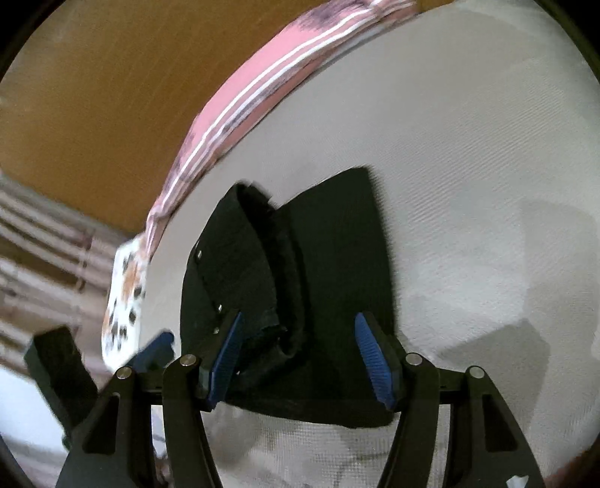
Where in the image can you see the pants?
(330,270)

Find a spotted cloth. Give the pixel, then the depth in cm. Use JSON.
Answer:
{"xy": [126, 297], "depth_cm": 75.5}

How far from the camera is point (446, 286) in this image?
0.15 meters

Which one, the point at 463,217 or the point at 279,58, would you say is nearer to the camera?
the point at 463,217

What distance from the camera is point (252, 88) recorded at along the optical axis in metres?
0.35

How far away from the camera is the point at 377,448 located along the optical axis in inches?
5.36

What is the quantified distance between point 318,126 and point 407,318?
271 millimetres

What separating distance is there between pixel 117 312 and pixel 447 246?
3.666 feet

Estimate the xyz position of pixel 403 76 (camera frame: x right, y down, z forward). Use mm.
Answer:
(135, -229, 209)

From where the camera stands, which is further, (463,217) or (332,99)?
(332,99)

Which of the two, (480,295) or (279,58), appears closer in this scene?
(480,295)

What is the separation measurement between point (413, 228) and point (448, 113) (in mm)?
135

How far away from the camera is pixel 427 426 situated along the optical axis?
0.05m

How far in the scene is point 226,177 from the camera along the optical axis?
453mm

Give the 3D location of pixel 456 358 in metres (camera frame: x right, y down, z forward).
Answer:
(0.114, 0.074, 0.128)

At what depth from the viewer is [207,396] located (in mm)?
65

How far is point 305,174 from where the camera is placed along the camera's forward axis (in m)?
0.29

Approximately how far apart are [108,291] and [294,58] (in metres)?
1.31

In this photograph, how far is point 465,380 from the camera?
0.06 meters
